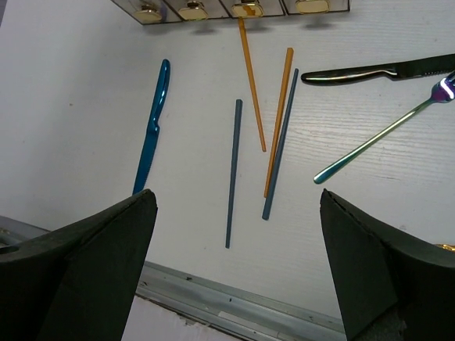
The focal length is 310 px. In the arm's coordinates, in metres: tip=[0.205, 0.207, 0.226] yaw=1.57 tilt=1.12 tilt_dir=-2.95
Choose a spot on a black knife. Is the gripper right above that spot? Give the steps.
Black knife: at (443, 63)
Where the gripper would land: (314, 213)
Gap right in the image ≈ 0.143 m
Gap up in the image ≈ 0.156 m
Image right, in the arm's axes = (cos(yaw), sin(yaw)) = (cos(1.57), sin(1.57)) = (0.001, 1.000)
Image up, in the arm's axes = (-sin(yaw), cos(yaw)) = (-1.000, 0.001)
Move = gap right × image right + gap up × image up = 0.143 × (0.001, 1.000) + 0.156 × (-1.000, 0.001) = (-0.156, 0.143) m
Target = tip + move = (0.205, 0.207) + (-0.156, 0.143) = (0.049, 0.350) m
Distance to move = √((-0.156)² + 0.143²) = 0.212 m
Lined up (within 0.02 m)? 0.212 ≥ 0.02, so no
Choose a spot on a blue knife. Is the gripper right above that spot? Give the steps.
Blue knife: at (164, 77)
Where the gripper would land: (314, 213)
Gap right in the image ≈ -0.208 m
Gap up in the image ≈ 0.195 m
Image right, in the arm's axes = (cos(yaw), sin(yaw)) = (cos(1.57), sin(1.57)) = (0.001, 1.000)
Image up, in the arm's axes = (-sin(yaw), cos(yaw)) = (-1.000, 0.001)
Move = gap right × image right + gap up × image up = -0.208 × (0.001, 1.000) + 0.195 × (-1.000, 0.001) = (-0.195, -0.208) m
Target = tip + move = (0.205, 0.207) + (-0.195, -0.208) = (0.010, -0.001) m
Distance to move = √((-0.195)² + (-0.208)²) = 0.285 m
Lined up (within 0.02 m)? 0.285 ≥ 0.02, so no
